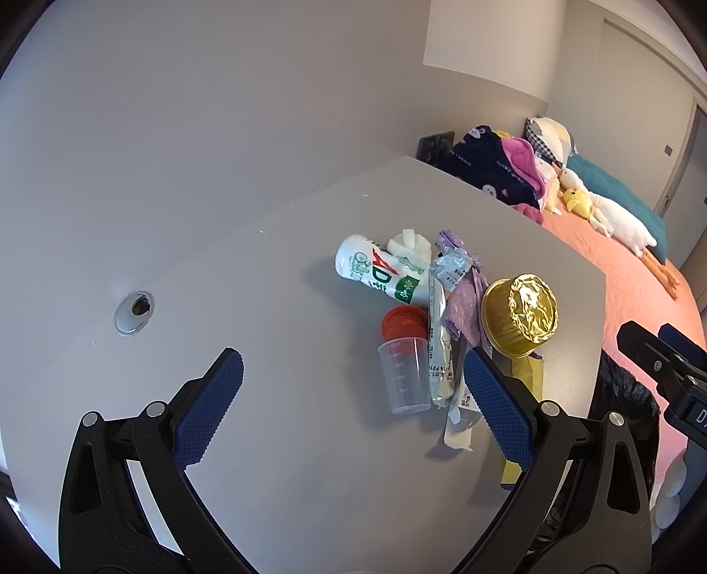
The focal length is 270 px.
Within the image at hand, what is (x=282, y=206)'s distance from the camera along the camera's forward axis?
1.264ft

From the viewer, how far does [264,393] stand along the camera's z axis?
0.208 m

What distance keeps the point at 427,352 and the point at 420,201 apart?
0.289 m

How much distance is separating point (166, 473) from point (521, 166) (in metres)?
0.746

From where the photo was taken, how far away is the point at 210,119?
0.745 ft

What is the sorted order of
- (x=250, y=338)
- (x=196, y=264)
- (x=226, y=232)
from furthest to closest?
(x=226, y=232), (x=196, y=264), (x=250, y=338)

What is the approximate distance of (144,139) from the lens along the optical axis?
0.596 ft

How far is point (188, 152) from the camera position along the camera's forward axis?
0.231m

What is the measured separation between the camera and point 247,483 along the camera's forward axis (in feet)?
0.509

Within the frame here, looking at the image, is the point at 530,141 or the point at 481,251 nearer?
the point at 481,251

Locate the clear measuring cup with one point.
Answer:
(403, 375)

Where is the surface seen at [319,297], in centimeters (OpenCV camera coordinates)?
(-3.7, 1.6, 28.1)

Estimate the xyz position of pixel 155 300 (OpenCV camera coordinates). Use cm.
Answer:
(-23.4, 2.2, 25.6)

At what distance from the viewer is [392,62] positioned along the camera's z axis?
1.146 ft

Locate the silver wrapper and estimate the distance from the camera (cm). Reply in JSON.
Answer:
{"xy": [442, 335], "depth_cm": 20.0}

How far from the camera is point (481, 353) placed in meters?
0.099

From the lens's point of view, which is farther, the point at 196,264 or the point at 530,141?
the point at 530,141

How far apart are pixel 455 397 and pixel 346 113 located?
0.401m

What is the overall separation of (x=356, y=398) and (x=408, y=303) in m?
0.100
